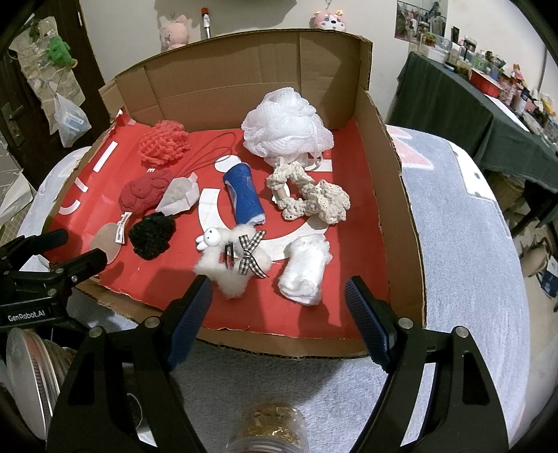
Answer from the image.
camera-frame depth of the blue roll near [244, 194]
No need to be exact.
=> Somewhere near 19 cm.
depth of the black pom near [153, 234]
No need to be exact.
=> Somewhere near 17 cm.
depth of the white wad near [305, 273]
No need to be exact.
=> Somewhere near 15 cm.
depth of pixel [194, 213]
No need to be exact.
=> Somewhere near 21 cm.
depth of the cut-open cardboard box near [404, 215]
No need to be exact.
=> Somewhere near 11 cm.
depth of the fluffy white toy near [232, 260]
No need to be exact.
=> Somewhere near 16 cm.
